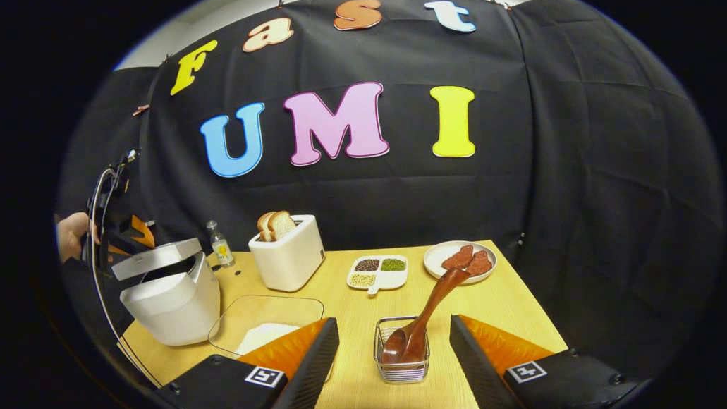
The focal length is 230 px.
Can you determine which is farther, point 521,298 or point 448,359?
point 521,298

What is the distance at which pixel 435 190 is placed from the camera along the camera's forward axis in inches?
30.26

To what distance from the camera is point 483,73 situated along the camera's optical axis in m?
0.630

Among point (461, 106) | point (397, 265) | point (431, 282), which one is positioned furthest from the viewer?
point (461, 106)

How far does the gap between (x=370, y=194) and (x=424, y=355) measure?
61.8 centimetres

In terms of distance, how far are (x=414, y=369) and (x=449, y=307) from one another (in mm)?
213

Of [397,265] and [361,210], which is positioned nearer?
[397,265]

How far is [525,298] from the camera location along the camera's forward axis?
353 mm

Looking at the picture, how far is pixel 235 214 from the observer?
835mm

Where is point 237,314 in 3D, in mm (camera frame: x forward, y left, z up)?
(436, 333, -302)

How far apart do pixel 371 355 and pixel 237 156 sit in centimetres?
85.6

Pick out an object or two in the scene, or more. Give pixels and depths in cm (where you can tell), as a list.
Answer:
- wire chopstick holder [402, 369]
- wooden spoon [432, 303]: 27.4 cm
- small bottle [221, 247]: 67.2 cm
- clear tray [295, 304]
- cooker [170, 300]

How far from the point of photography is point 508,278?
1.434 ft

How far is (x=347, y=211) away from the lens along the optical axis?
80.9cm

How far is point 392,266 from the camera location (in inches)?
23.22

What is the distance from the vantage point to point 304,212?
0.819 m

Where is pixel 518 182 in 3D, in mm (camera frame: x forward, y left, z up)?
(739, -613, 112)

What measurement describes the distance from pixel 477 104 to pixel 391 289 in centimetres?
75.8
